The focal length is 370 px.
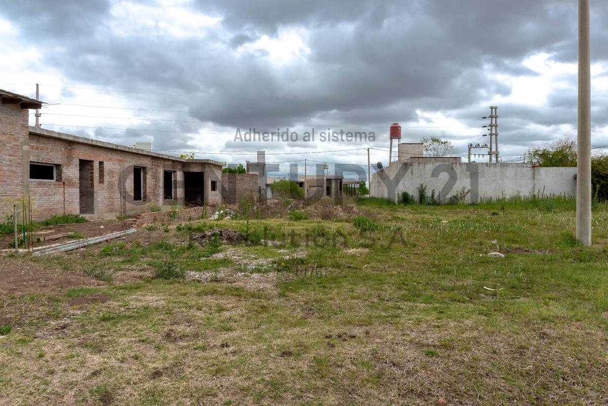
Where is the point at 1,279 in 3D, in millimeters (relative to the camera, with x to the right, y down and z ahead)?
(-4332, 1098, 5348)

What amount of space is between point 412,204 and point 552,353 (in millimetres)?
18505

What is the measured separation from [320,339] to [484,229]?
27.0ft

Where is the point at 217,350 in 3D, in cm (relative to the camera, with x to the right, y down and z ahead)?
(-71, 121, 307)

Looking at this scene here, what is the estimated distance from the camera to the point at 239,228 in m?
9.97

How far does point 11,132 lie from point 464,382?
13.2m

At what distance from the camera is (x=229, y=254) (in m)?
7.48

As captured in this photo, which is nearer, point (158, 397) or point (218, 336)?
point (158, 397)

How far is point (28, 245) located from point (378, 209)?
1492 centimetres

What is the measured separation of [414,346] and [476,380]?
60cm

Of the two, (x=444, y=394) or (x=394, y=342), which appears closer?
(x=444, y=394)

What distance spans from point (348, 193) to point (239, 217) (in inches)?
1000

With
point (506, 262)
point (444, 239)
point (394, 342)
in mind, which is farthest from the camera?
point (444, 239)

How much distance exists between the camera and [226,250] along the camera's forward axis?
784 centimetres

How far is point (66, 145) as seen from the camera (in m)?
13.4

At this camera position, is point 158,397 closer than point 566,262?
Yes

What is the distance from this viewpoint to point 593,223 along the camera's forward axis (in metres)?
10.5

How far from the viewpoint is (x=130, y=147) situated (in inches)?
653

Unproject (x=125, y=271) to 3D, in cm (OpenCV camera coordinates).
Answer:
(-292, 113, 612)

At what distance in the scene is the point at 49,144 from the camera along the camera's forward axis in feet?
41.5

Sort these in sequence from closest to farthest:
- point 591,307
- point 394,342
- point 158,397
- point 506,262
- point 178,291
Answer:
point 158,397 → point 394,342 → point 591,307 → point 178,291 → point 506,262

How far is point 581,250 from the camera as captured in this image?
697 cm

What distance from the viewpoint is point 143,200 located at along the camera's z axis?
1827 centimetres
